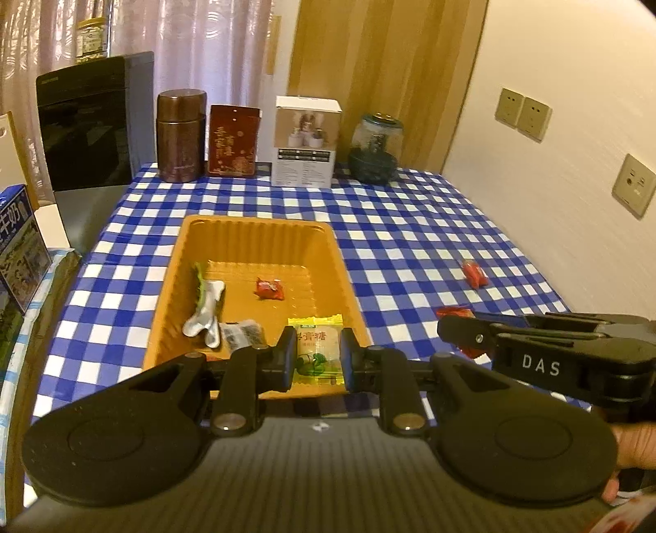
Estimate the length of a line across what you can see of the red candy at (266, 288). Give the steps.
Actual size ≈ 3.7 cm
Opposite edges: (255, 287), (282, 290)
Size in the image = √((282 - 255)² + (290 - 287)²) = 27 px
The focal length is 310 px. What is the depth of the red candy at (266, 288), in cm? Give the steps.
Depth = focal length × actual size / size in the image = 310 × 3.7 / 27 = 42.5 cm
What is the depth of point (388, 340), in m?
0.38
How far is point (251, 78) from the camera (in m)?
1.31
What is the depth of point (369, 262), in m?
0.51
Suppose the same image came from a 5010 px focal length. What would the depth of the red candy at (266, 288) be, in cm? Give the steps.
Depth = focal length × actual size / size in the image = 5010 × 3.7 / 27 = 686.6 cm
